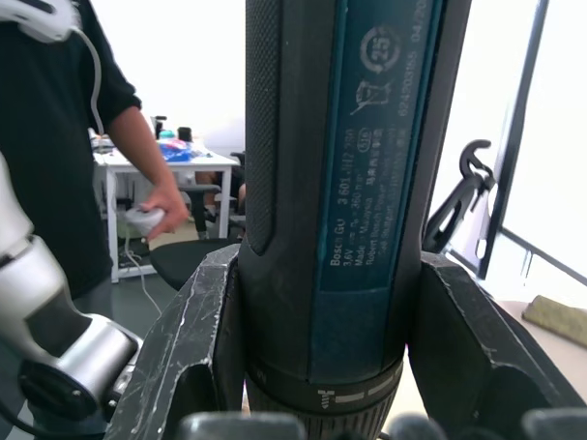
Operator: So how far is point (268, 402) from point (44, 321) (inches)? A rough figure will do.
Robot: 11 inches
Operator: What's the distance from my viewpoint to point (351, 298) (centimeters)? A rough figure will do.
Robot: 7 centimeters
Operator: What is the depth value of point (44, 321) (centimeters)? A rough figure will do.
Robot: 30 centimeters
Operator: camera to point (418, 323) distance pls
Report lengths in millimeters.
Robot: 79 millimeters
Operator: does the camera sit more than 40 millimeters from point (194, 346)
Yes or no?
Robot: Yes
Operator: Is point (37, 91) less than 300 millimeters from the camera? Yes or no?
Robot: No
